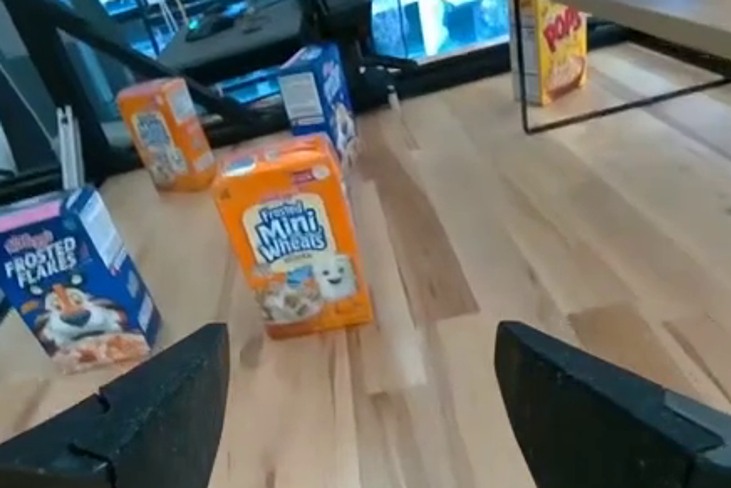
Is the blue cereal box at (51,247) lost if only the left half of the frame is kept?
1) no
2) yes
1
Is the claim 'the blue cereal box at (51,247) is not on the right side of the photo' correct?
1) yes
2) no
1
